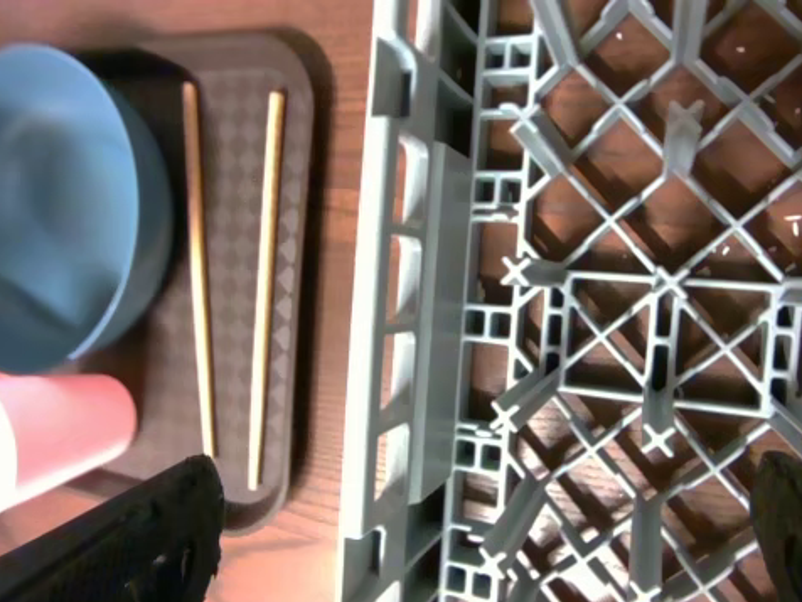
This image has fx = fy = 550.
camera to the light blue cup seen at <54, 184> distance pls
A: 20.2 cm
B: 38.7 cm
B: 38.7 cm
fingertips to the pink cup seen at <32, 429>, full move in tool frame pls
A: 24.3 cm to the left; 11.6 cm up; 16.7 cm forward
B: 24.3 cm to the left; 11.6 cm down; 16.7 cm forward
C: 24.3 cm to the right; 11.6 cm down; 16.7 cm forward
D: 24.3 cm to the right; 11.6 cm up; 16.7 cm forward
B: 24.3 cm to the left; 11.6 cm down; 16.7 cm forward
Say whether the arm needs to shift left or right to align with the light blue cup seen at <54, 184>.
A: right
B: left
B: left
